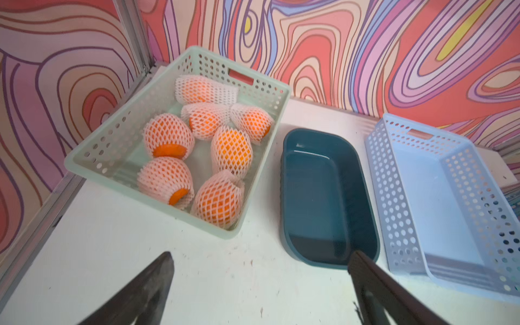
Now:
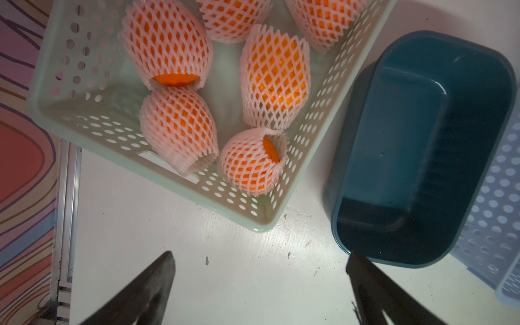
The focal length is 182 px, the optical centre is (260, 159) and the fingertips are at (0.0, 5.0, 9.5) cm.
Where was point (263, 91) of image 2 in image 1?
[225, 153]
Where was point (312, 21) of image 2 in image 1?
[248, 127]
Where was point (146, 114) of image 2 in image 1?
[147, 165]
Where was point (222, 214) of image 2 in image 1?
[197, 224]
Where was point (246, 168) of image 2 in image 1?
[215, 192]
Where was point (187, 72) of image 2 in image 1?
[179, 143]
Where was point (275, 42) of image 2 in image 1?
[230, 132]
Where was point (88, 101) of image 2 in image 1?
[99, 169]
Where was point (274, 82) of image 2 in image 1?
[231, 149]
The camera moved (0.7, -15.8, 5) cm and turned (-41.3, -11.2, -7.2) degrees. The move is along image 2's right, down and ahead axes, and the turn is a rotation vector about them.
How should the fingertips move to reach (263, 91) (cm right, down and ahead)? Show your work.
Same point in image 1: (225, 153)
Lens distortion: small
With the camera's turn undone = (225, 153) rotated by (41.3, 11.2, 7.2) degrees = (269, -14)
Disparity in y = -14 - 91 = -105 px
Pixels from centre = -14 - 159 = -173 px
Depth = (focal length * move down - pixels from centre * move ahead) / disparity = (182 * (-15.8) - (-173) * 5) / (-105) = (-2875.6 - (-865)) / (-105) = -2010.6 / (-105) = 19.1 cm
Right of the camera ~ 0.3 cm
Down from the camera ~ -6.8 cm
From the fingertips = (right, down, depth) - fingertips = (0.3, -6.8, 19.1) - (0.0, 5.0, 9.5) = (0.3, -11.8, 9.6) cm
Between the fingers? no
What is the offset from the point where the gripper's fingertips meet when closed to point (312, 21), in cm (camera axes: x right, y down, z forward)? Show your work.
Same point in image 1: (248, 127)
Lens distortion: small
With the camera's turn undone = (248, 127) rotated by (41.3, 11.2, 7.2) degrees = (308, -69)
Disparity in y = -69 - 21 = -90 px
Pixels from centre = -69 - 159 = -228 px
Depth = (focal length * move down - pixels from centre * move ahead) / disparity = (182 * (-15.8) - (-228) * 5) / (-90) = (-2875.6 - (-1140)) / (-90) = -1735.6 / (-90) = 19.3 cm
Right of the camera ~ 5.5 cm
Down from the camera ~ -13.8 cm
From the fingertips = (right, down, depth) - fingertips = (5.5, -13.8, 19.3) - (0.0, 5.0, 9.5) = (5.5, -18.8, 9.8) cm
Between the fingers? no
